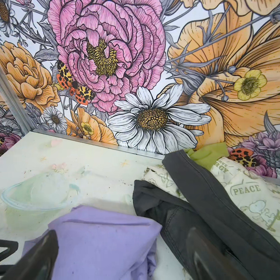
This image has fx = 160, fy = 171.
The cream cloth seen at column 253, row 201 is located 0.352 meters from the end effector's fingertips.
